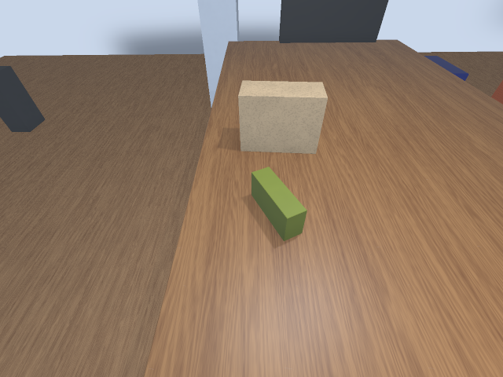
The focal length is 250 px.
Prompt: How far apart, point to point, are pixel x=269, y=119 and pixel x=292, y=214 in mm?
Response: 287 millimetres

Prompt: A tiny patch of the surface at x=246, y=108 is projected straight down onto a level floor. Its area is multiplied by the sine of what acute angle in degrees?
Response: 0 degrees

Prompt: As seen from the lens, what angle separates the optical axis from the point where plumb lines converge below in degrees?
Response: 46 degrees

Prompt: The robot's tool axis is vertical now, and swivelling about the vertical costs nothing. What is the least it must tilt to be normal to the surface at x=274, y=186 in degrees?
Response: 0 degrees

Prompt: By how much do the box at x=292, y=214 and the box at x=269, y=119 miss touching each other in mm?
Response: 150 millimetres

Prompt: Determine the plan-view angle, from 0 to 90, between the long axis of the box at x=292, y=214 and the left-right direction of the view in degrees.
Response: 64 degrees

